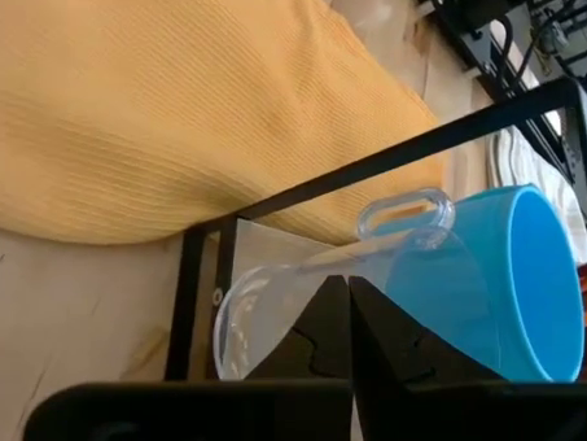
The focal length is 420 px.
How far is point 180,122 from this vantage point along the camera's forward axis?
21.0 centimetres

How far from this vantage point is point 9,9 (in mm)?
165

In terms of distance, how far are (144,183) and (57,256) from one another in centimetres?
4.5

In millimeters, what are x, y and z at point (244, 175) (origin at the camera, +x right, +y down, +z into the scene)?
(-24, -22, 212)

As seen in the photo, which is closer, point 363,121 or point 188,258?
point 188,258

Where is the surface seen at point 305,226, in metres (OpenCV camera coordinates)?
(0.006, 0.003, 0.210)

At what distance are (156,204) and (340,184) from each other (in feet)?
0.28

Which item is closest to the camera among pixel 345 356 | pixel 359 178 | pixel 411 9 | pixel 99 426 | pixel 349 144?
pixel 99 426

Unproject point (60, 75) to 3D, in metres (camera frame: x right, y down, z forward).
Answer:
(-0.094, -0.058, 0.174)

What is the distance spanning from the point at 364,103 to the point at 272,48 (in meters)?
0.09

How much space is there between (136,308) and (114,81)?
0.334 ft

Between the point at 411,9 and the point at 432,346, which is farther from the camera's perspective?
the point at 411,9

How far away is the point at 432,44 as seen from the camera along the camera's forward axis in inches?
17.87

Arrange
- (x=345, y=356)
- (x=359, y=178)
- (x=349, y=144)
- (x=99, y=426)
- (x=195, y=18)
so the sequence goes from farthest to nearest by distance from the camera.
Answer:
1. (x=349, y=144)
2. (x=195, y=18)
3. (x=359, y=178)
4. (x=345, y=356)
5. (x=99, y=426)

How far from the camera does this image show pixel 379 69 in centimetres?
35.5

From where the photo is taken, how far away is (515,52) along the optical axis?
2.071 feet

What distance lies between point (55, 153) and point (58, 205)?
0.02 meters

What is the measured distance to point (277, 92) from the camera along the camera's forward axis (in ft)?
0.87

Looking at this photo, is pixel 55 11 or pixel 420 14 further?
pixel 420 14

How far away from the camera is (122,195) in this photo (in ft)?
0.59

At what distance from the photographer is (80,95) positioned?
0.18 meters

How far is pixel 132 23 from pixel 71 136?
0.07m

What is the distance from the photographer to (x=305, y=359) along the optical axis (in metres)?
0.06
